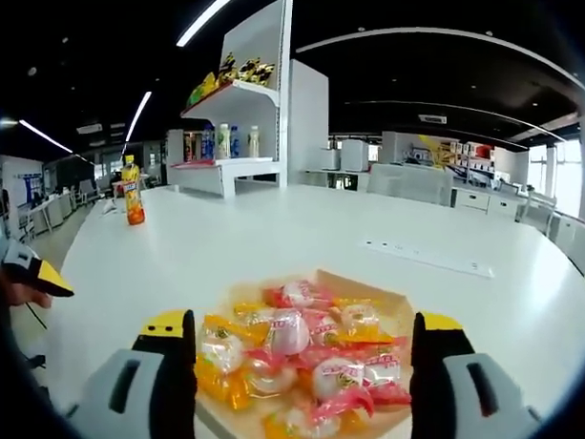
- The spot at column 171, row 133 farther than the spot at column 277, row 163 by in cm?
= 421.6
- Not the pixel distance, the real one: how far is the spot at column 156, row 182 from the spot at column 383, row 254 in cm?
= 668.1
- What's the straight distance from the spot at column 277, row 163 over to the spot at column 240, row 270 in cm?
= 80.4
- depth from camera for the spot at column 354, row 255
In cm, please.
= 34.4
- Estimate the distance from the camera to the spot at column 383, row 254. In cm, please.
= 34.2
- what is distance between the spot at column 354, row 255 and the spot at column 213, row 232
In cm, please.
= 32.4
- Ranking the spot at column 156, row 182 and the spot at column 213, row 232 by distance from the camera, which comes out farther?
= spot at column 156, row 182
